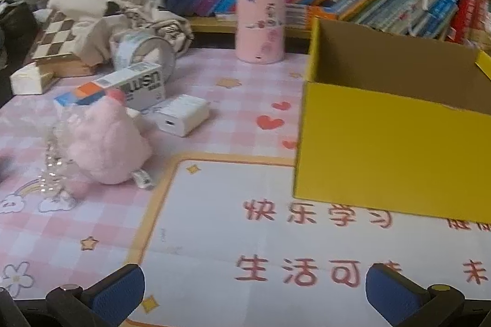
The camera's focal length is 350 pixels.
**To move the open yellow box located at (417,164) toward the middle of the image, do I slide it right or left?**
Left.

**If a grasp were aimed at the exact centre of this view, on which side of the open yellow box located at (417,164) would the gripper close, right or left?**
Left.

